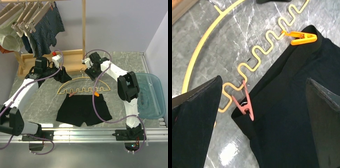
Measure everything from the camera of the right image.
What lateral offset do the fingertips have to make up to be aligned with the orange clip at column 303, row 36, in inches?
right 3.0 in
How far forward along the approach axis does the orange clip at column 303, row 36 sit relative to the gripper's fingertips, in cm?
about 21.0 cm
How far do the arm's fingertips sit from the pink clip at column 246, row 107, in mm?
about 189 mm
